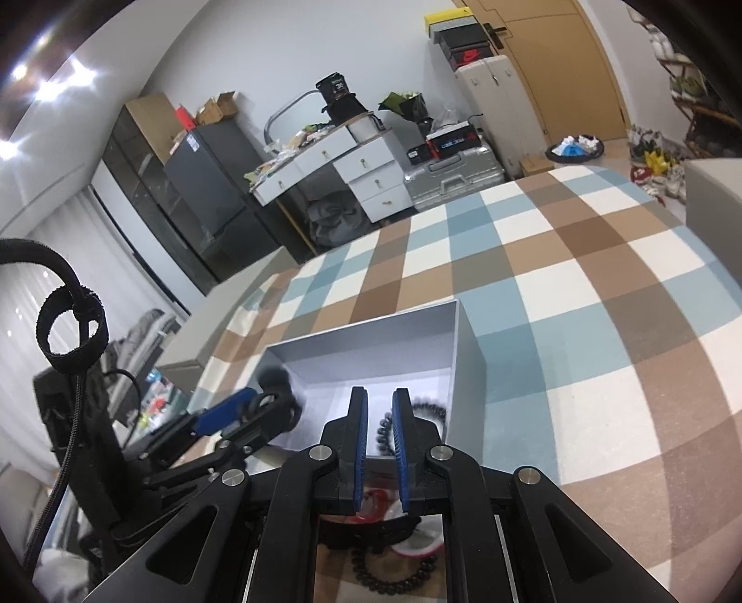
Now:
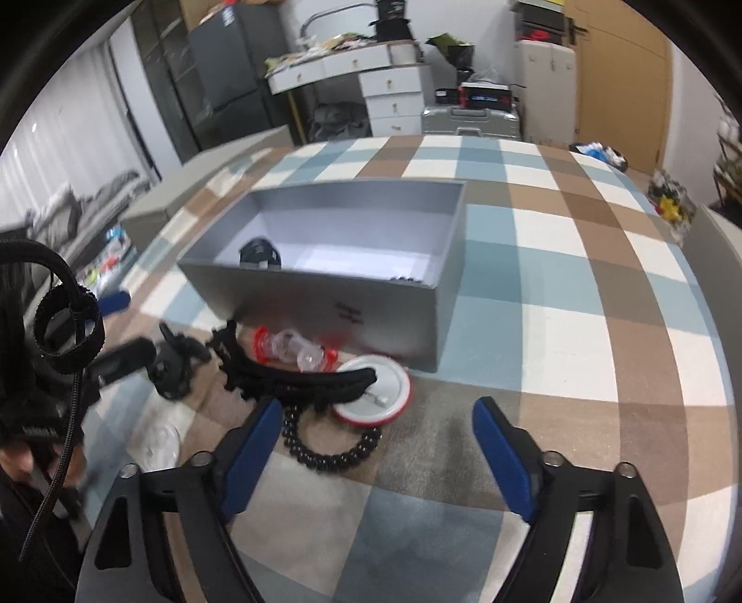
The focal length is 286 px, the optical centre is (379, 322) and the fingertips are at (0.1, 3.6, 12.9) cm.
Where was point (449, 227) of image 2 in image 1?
[453, 343]
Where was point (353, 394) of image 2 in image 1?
[403, 536]
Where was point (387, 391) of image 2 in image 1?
[434, 524]
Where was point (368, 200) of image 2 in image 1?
[374, 337]
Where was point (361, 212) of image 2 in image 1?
[372, 350]
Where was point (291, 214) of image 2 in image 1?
[312, 360]
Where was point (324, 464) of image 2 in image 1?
[393, 589]
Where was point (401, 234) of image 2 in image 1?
[416, 359]
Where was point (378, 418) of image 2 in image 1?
[430, 549]
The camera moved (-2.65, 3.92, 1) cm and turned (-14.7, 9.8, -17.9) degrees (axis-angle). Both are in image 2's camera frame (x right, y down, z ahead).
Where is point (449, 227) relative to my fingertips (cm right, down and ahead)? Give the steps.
Match in image 1: (453, 343)
Lens distortion: too large to triangulate
Depth by eye ≈ 17.9 cm
Right of the camera ≈ 4.6 cm
Down from the camera ≈ -6.3 cm
From the fingertips = (right, down, depth) - fingertips = (4.6, -6.3, 17.9) - (0.1, 3.6, 12.9) = (4.5, -9.9, 5.0) cm
If I closed now, would that point be between the fingertips? no
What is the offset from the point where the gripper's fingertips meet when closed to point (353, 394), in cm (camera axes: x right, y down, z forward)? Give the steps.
Match in image 1: (403, 536)
Lens distortion: too large to triangulate
Depth by eye ≈ 12.8 cm
Right of the camera = (x - centre x) * depth / focal length = (353 - 379) * 12.8 / 286 = -1.2 cm
Down from the camera = (y - centre y) * depth / focal length = (394 - 322) * 12.8 / 286 = 3.2 cm
From the fingertips = (right, down, depth) - fingertips = (-1.2, 3.2, 12.8) - (0.1, 3.6, 12.9) = (-1.3, -0.4, -0.1) cm
If I closed now, would that point be between the fingertips? yes
